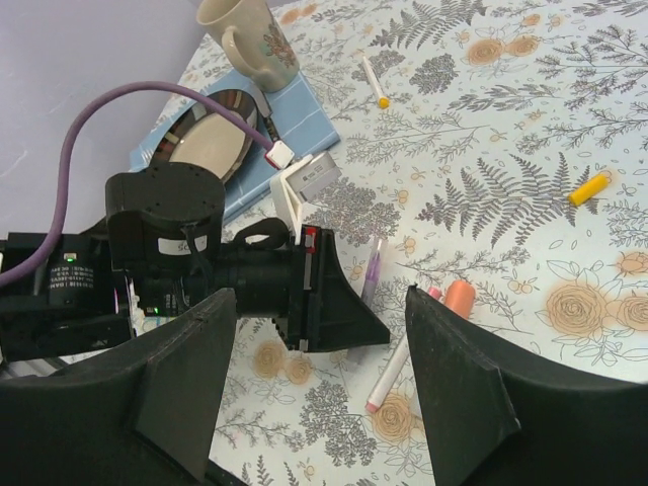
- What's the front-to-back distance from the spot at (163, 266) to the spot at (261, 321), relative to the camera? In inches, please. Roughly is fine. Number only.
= 7
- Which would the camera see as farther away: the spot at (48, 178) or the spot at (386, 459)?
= spot at (48, 178)
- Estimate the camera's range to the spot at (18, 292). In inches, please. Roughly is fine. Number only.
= 9
